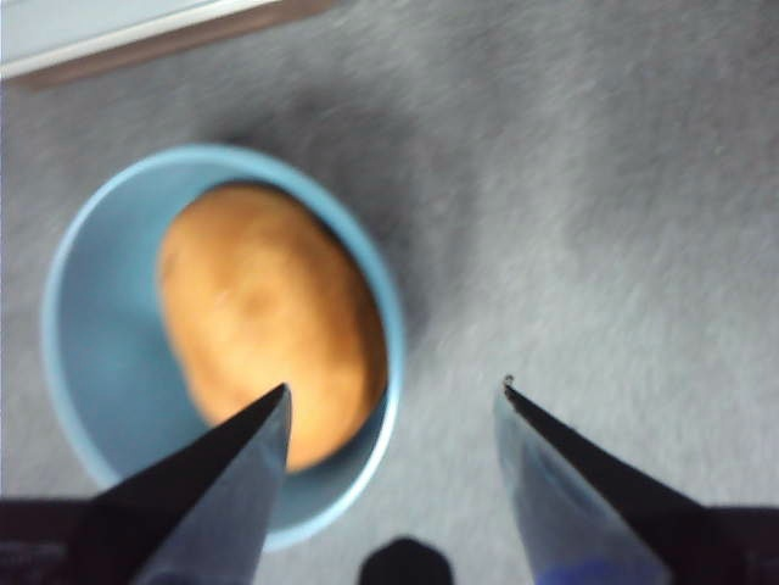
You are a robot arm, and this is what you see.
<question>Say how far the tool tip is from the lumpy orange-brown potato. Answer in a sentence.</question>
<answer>That's about 0.048 meters.</answer>
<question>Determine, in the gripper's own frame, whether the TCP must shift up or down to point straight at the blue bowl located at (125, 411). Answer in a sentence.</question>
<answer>Move down.</answer>
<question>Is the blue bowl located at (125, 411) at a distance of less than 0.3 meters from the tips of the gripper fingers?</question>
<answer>Yes</answer>
